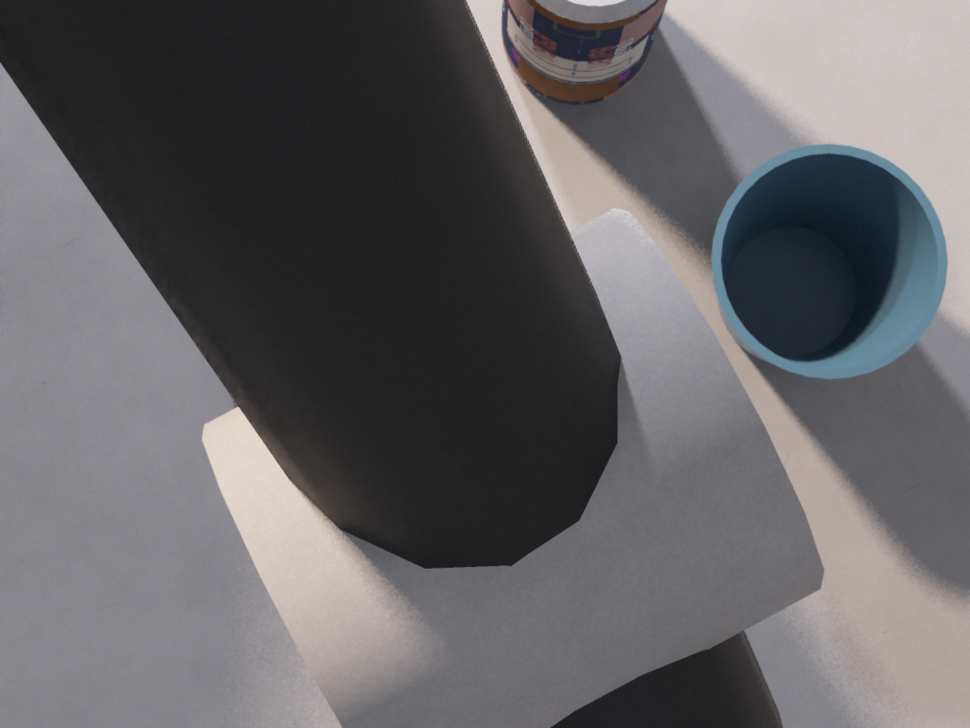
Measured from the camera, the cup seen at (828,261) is 77.7 centimetres away.
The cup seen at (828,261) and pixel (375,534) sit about 44.9 centimetres from each other.
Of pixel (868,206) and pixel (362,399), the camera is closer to pixel (362,399).
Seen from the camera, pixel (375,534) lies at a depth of 35.4 centimetres.
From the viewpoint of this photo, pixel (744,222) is 73.8 centimetres away.
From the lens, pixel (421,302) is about 31.0 centimetres away.
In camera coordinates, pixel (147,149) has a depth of 28.0 centimetres.
